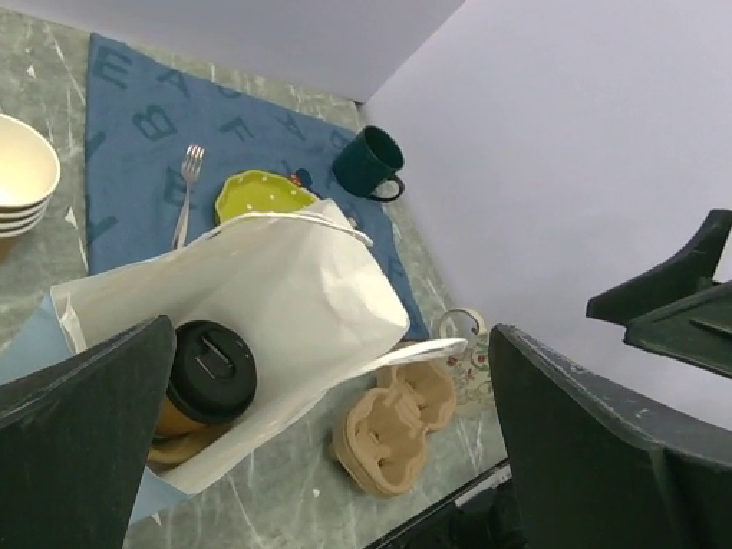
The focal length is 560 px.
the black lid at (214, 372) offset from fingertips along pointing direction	5.3 in
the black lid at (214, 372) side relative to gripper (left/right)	left
